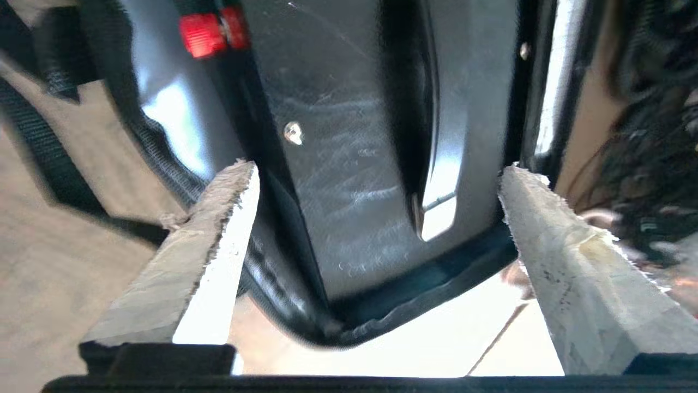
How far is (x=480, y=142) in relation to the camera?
0.24 meters

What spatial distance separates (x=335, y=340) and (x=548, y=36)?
232mm

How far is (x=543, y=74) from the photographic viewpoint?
0.22 m

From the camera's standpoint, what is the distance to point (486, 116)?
0.23m

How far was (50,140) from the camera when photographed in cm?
22.5

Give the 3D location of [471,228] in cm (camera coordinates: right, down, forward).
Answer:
(9.1, 2.2, 26.3)

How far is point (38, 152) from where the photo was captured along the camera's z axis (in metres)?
0.22

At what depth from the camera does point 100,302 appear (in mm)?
293

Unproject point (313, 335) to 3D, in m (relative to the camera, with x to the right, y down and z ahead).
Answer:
(-0.023, 0.088, 0.226)

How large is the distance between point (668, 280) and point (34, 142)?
2.672 ft

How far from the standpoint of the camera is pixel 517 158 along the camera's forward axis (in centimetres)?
26.3

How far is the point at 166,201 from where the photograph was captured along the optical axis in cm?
28.6

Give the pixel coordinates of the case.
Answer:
(349, 163)
